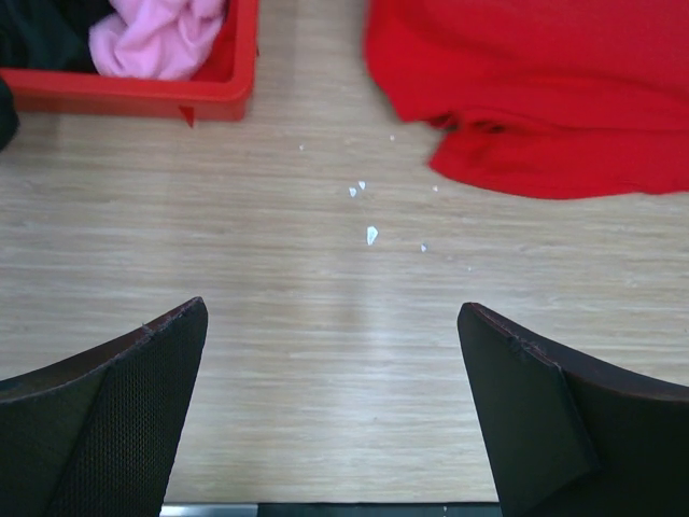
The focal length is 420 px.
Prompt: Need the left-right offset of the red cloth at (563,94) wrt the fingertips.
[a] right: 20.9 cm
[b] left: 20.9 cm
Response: [a] right: 20.9 cm

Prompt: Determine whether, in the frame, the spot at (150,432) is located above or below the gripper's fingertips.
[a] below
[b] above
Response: [a] below

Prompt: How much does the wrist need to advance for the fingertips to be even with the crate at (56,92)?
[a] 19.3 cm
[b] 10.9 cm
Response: [a] 19.3 cm

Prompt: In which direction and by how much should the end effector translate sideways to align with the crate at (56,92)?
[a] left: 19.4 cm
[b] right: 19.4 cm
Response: [a] left: 19.4 cm

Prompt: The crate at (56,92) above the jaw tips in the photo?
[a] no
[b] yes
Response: [b] yes

